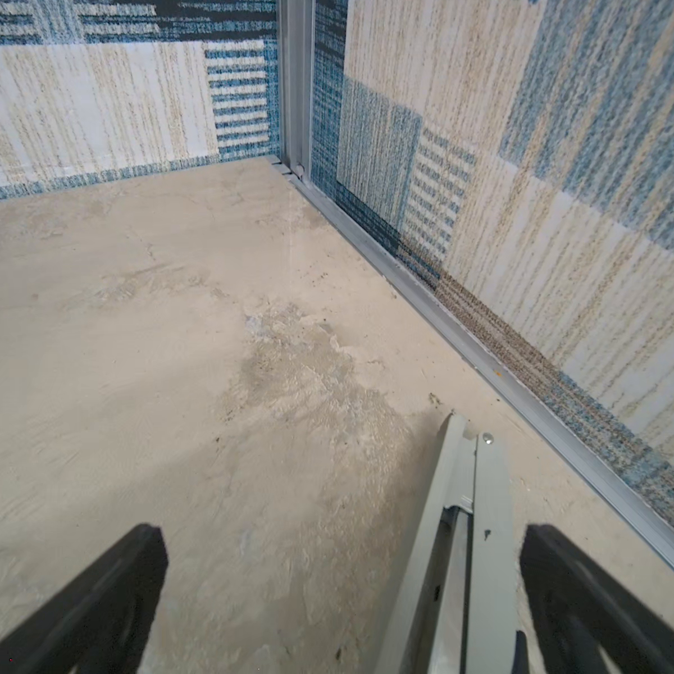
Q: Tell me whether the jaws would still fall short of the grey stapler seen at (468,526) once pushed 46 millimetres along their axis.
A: yes
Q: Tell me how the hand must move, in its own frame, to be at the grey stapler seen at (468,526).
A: Move 0.059 metres to the right, 0.073 metres down and 0.065 metres forward.
